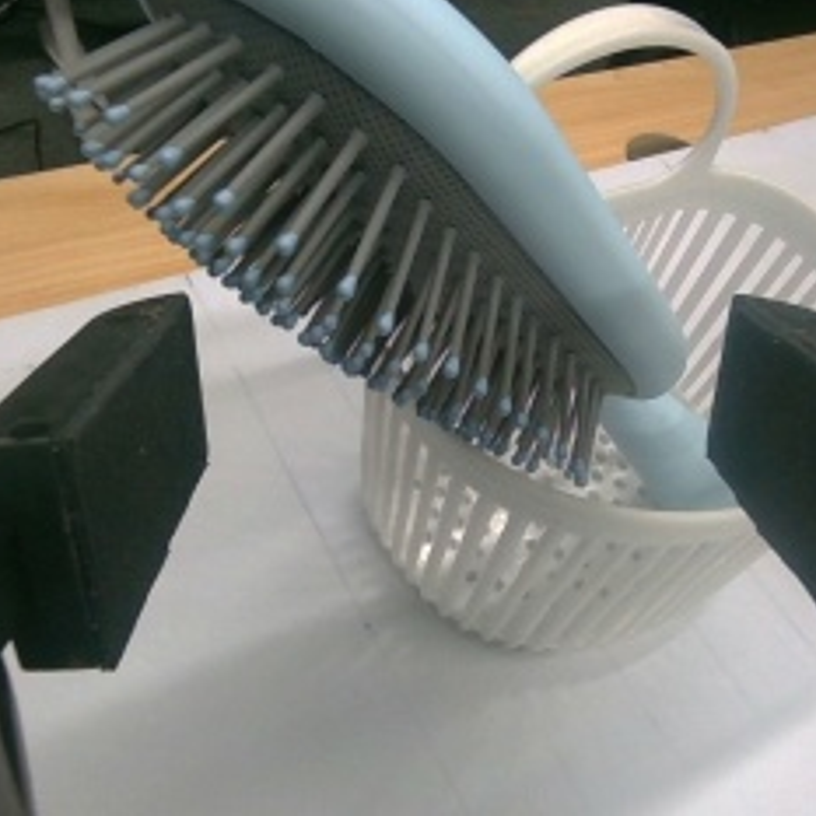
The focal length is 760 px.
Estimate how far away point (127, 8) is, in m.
1.596
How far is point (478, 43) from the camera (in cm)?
8.2
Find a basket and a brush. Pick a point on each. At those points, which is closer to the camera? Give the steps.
Basket: pixel (551, 562), depth ≈ 17.1 cm
Brush: pixel (313, 124), depth ≈ 8.8 cm
Depths: 8.8 < 17.1
Closer to the camera: brush
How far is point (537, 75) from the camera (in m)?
0.154
